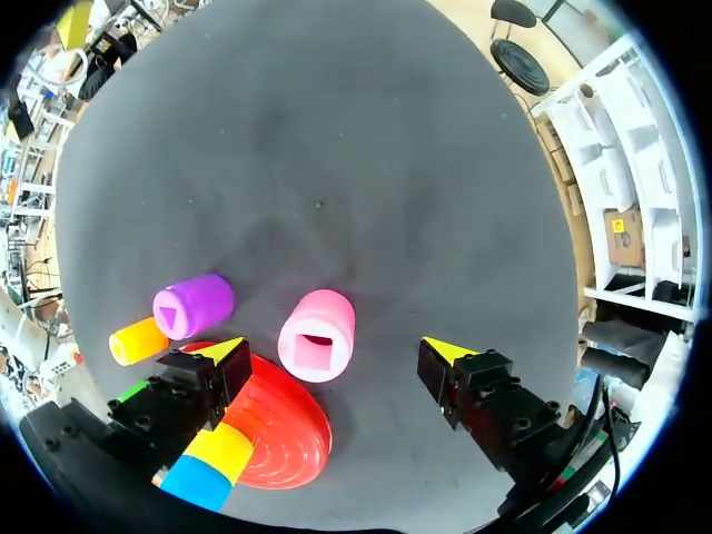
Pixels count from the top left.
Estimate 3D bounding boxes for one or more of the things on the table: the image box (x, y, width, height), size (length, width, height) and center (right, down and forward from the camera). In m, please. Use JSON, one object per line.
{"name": "pink cylinder block", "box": [278, 289, 77, 94], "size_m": [0.037, 0.032, 0.053], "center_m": [-0.017, 0.033, 0.124]}
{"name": "pink cylinder block", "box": [152, 274, 83, 66], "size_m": [0.035, 0.032, 0.051], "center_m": [-0.100, 0.023, 0.124]}

